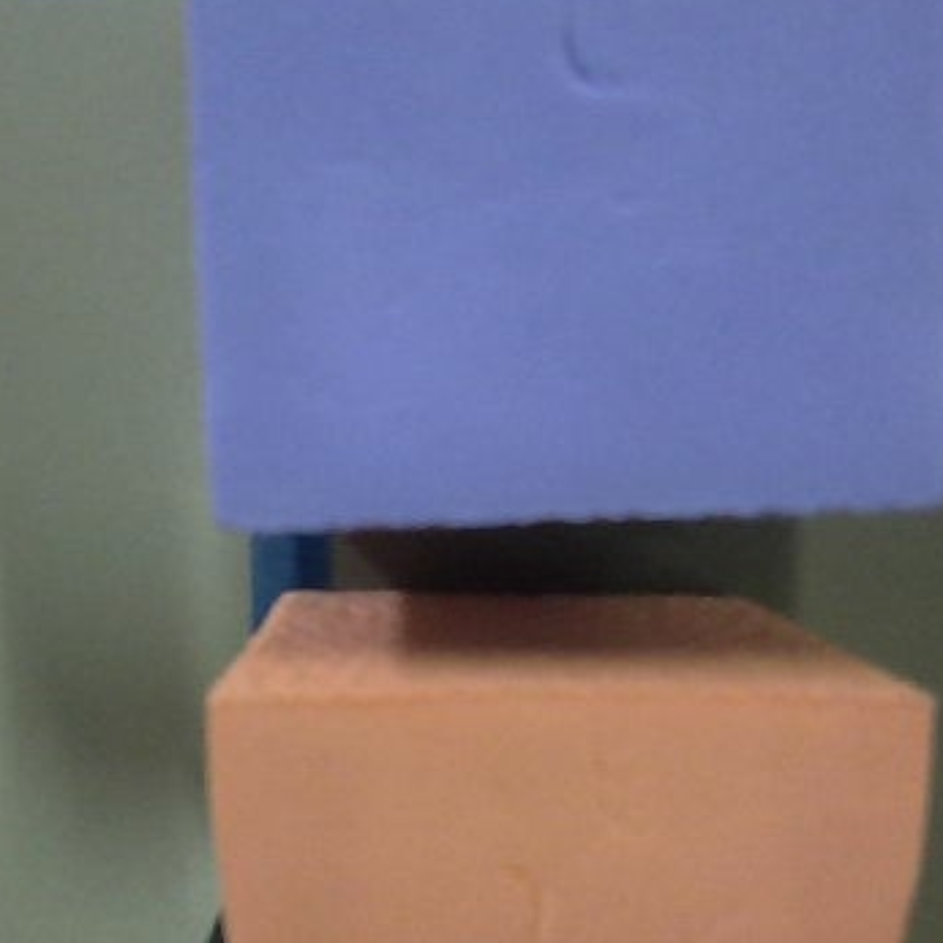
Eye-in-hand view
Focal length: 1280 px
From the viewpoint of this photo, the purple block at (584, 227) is 0.098 m away.
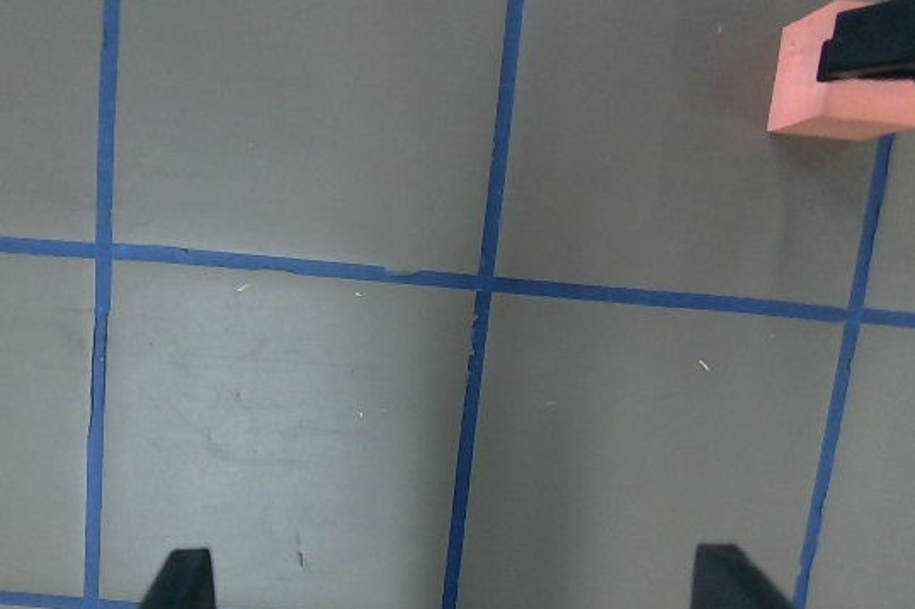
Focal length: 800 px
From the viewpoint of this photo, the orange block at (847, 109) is 0.433 m away.
